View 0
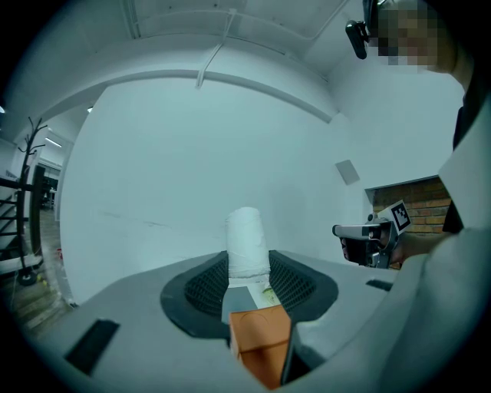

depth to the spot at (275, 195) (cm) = 69
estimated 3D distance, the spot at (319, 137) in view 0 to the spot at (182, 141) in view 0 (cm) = 108
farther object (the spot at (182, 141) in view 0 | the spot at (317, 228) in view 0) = spot at (317, 228) in view 0
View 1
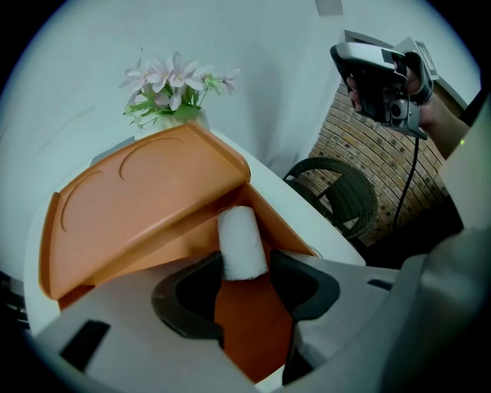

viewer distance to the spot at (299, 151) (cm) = 87
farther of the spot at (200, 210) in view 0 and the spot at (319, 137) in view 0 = spot at (319, 137) in view 0
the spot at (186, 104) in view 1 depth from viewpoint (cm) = 17
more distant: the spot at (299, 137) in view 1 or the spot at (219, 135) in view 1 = spot at (299, 137) in view 1
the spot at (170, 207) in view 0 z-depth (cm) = 53
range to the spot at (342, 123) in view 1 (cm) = 64
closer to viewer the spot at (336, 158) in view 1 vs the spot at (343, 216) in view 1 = spot at (343, 216) in view 1
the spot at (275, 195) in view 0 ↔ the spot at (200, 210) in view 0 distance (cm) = 44
